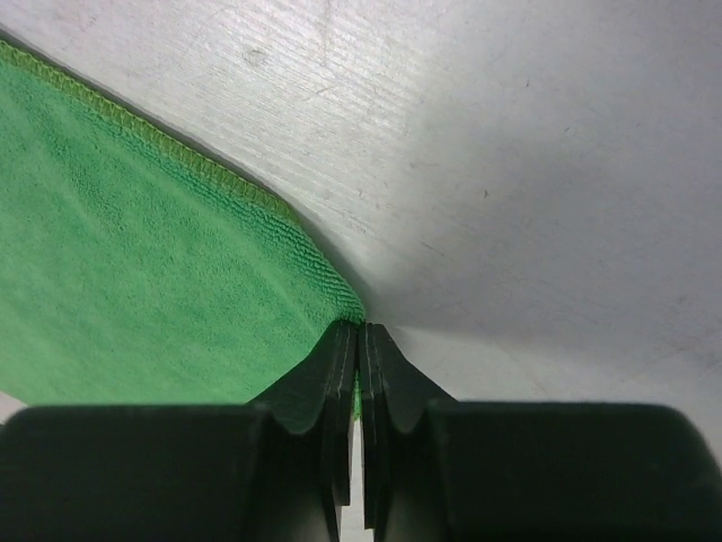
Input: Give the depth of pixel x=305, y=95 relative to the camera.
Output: 10.8 cm
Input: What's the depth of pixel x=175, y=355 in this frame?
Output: 20.7 cm
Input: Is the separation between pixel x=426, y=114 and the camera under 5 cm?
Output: No
